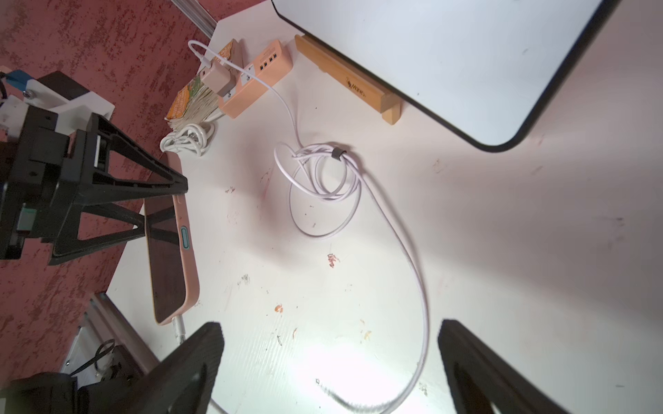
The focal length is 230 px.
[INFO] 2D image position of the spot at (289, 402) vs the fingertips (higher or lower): lower
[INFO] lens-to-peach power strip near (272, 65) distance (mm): 406
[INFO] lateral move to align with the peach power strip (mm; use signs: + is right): -98
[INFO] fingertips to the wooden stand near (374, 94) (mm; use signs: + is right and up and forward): [46, 75, 198]
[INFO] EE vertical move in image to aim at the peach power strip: up
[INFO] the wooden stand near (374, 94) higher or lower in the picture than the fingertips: higher
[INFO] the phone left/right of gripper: left
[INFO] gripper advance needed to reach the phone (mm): 81
